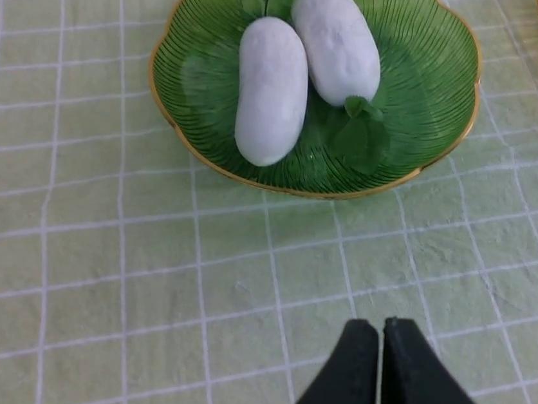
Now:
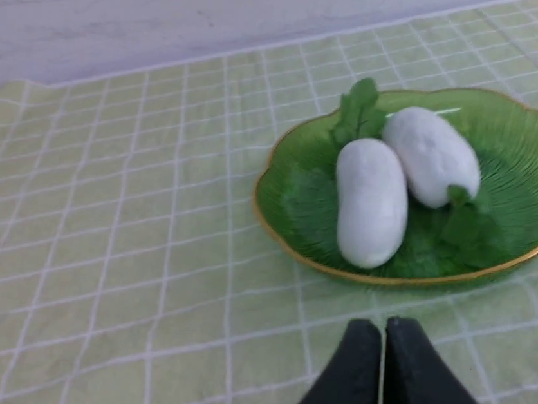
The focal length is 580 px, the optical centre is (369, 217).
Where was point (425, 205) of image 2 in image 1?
[324, 100]
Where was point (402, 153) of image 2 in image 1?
[309, 41]
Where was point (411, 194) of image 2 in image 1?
[312, 88]
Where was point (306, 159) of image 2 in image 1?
[209, 20]
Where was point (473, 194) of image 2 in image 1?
[370, 99]
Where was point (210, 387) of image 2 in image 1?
[105, 265]
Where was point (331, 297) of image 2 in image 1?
[222, 186]
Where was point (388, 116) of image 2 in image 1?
out of view
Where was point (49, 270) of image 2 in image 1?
out of view
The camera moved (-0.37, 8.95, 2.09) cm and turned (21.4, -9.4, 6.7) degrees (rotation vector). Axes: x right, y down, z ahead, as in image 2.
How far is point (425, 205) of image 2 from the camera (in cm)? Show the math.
Match in image 1: (324, 100)
Lens distortion: small
With the camera's turn undone = (324, 100) rotated by (-21.4, 9.4, -6.7) degrees = (420, 320)
Parallax in y = 320 − 205 = 115 px
Pixels from centre = 320 − 217 = 103 px
Depth = (focal length × move down − pixels from centre × move ahead) ÷ parallax = (580 × 8.95 − 103 × 2.09) ÷ 115 = (5191 − 215.27) ÷ 115 = 4975.73 ÷ 115 = 43.3 cm
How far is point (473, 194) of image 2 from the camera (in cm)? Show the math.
Match in image 1: (370, 99)
Lens distortion: small
With the camera's turn undone = (370, 99) rotated by (-21.4, 9.4, -6.7) degrees = (466, 313)
Parallax in y = 313 − 194 = 119 px
Pixels from centre = 313 − 217 = 96 px
Depth = (focal length × move down − pixels from centre × move ahead) ÷ parallax = (580 × 8.95 − 96 × 2.09) ÷ 119 = (5191 − 200.64) ÷ 119 = 4990.36 ÷ 119 = 41.9 cm
